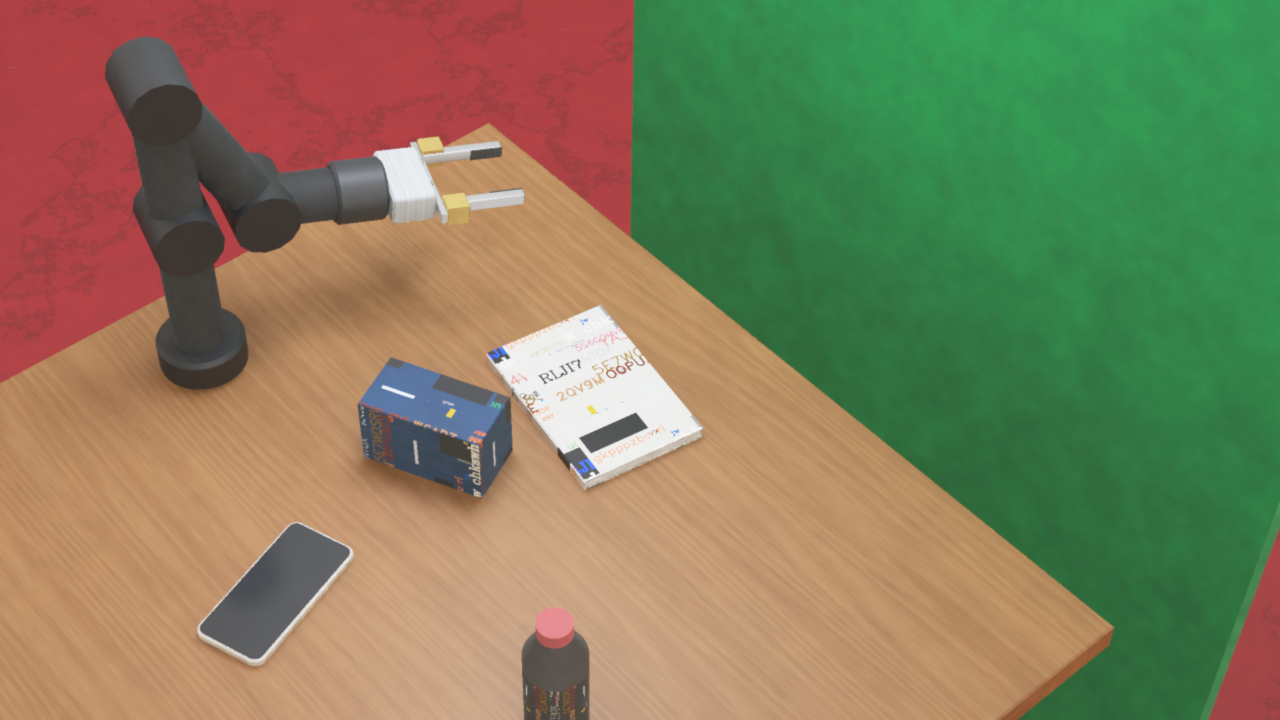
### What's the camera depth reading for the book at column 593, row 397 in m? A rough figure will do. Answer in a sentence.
It's 2.0 m away.

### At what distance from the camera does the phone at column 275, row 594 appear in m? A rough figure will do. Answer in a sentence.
Its depth is about 1.8 m.

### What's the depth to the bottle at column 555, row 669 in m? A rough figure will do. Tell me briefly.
Around 1.7 m.

